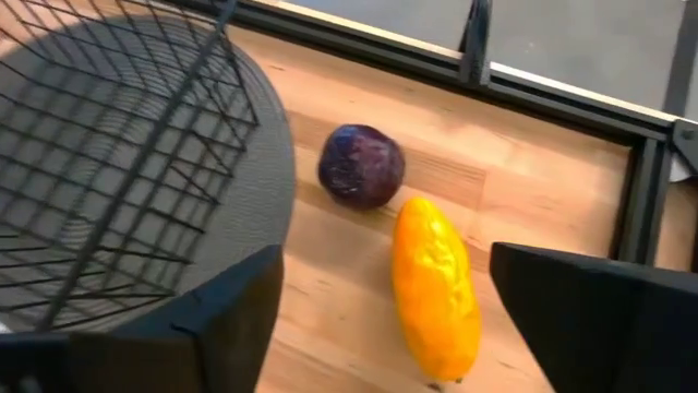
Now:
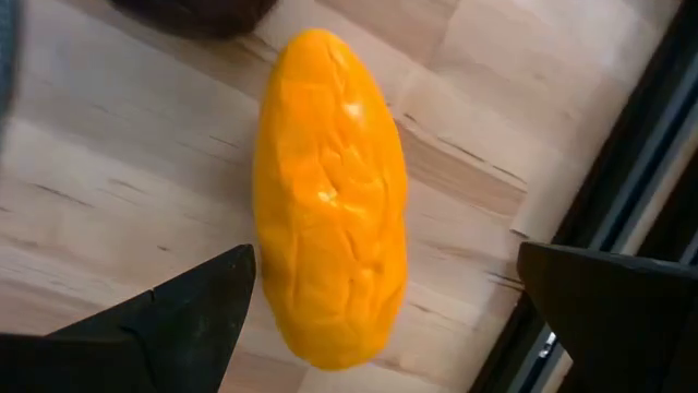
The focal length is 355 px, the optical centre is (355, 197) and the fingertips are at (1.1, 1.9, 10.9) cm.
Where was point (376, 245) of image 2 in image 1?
[455, 286]
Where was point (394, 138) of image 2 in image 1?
[458, 240]
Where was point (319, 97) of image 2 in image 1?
[423, 221]
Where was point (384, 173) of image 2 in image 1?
[454, 253]
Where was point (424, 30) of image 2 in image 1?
[471, 193]
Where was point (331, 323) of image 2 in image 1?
[439, 322]
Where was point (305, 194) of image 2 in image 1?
[419, 260]
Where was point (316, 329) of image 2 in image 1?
[432, 326]
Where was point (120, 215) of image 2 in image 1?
[321, 299]
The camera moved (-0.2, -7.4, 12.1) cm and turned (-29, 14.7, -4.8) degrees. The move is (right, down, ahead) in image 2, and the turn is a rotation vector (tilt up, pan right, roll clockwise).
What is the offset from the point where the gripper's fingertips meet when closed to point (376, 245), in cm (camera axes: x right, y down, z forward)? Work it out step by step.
Same point in image 1: (455, 286)
Lens distortion: small
With the camera's turn undone = (455, 286) rotated by (29, -14.7, 4.8) degrees = (360, 106)
Parallax in y = 106 - 245 = -139 px
Pixels from centre = 106 - 197 = -91 px
Depth = (focal length × move down - pixels from centre × move ahead) / parallax = (355 × (-7.4) - (-91) × 12.1) / (-139) = (-2627 - (-1101.1)) / (-139) = -1525.9 / (-139) = 11.0 cm
Right of the camera = (x - centre x) × depth / focal length = (376 - 355) × 11.0 / 355 = 0.7 cm
Down from the camera = (y - centre y) × depth / focal length = (245 - 197) × 11.0 / 355 = 1.5 cm
From the fingertips = (right, down, depth) - fingertips = (0.7, 1.5, 11.0) - (1.1, 1.9, 10.9) = (-0.4, -0.4, 0.1) cm
Between the fingers? yes
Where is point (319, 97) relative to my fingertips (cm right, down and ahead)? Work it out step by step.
Same point in image 1: (423, 221)
Lens distortion: small
With the camera's turn undone = (423, 221) rotated by (29, -14.7, 4.8) degrees = (337, 33)
Parallax in y = 33 - 97 = -64 px
Pixels from centre = 33 - 197 = -164 px
Depth = (focal length × move down - pixels from centre × move ahead) / parallax = (355 × (-7.4) - (-164) × 12.1) / (-64) = (-2627 - (-1984.4)) / (-64) = -642.6 / (-64) = 10.0 cm
Right of the camera = (x - centre x) × depth / focal length = (319 - 355) × 10.0 / 355 = -1.0 cm
Down from the camera = (y - centre y) × depth / focal length = (97 - 197) × 10.0 / 355 = -2.8 cm
From the fingertips = (right, down, depth) - fingertips = (-1.0, -2.8, 10.0) - (1.1, 1.9, 10.9) = (-2.1, -4.7, -0.9) cm
Between the fingers? no
